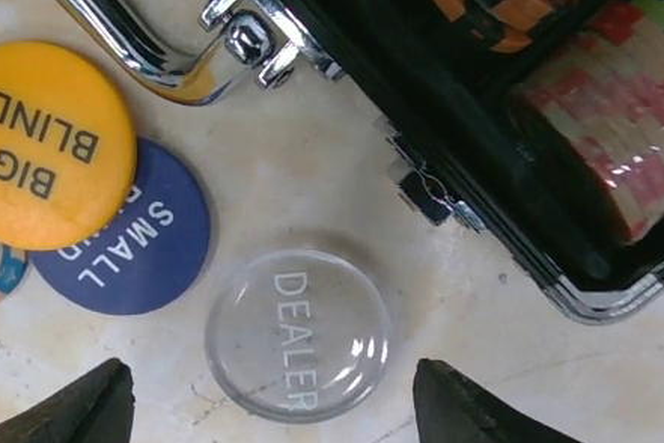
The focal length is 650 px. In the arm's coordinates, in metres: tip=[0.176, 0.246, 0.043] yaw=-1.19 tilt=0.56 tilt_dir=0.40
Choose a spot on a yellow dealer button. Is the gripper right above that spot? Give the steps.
Yellow dealer button: pixel (33, 128)
Spot straight below the gripper: (279, 322)
Offset right in the picture: about -0.058 m
Offset up in the picture: about 0.052 m
Picture right, in the arm's axes = (cos(yaw), sin(yaw)) = (cos(-1.19), sin(-1.19)) = (0.372, -0.928)
Picture up, in the arm's axes = (-sin(yaw), cos(yaw)) = (0.928, 0.372)
Move = offset right * picture right + offset up * picture up = -0.058 * (0.372, -0.928) + 0.052 * (0.928, 0.372) = (0.027, 0.073) m
Goal = tip + move = (0.176, 0.246) + (0.027, 0.073) = (0.203, 0.319) m
Length of the move = sqrt(0.027^2 + 0.073^2) = 0.078 m
Lined up (within 0.02 m)? 0.078 >= 0.02, so no
